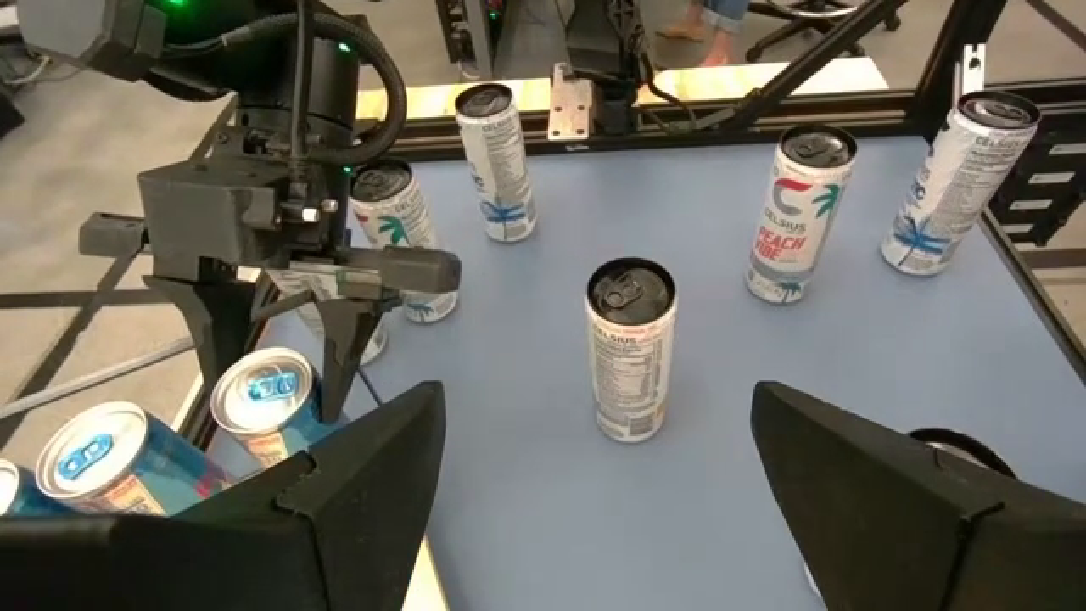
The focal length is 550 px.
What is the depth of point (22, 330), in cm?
175.6
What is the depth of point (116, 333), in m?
1.723
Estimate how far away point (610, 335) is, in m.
0.333
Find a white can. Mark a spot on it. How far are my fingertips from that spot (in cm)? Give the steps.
Where the fingertips would meet: at (599, 407), depth ≈ 11.0 cm
White can: at (630, 348), depth ≈ 33.7 cm
Ahead = object depth - fingertip depth = 33.7 - 11.0 = 22.7 cm
Right of the fingertips ≈ 4.0 cm
Down from the fingertips ≈ 0.4 cm
Distance = √(ahead² + right² + down²) = √(22.7² + 4.0² + 0.4²) = 23.1 cm
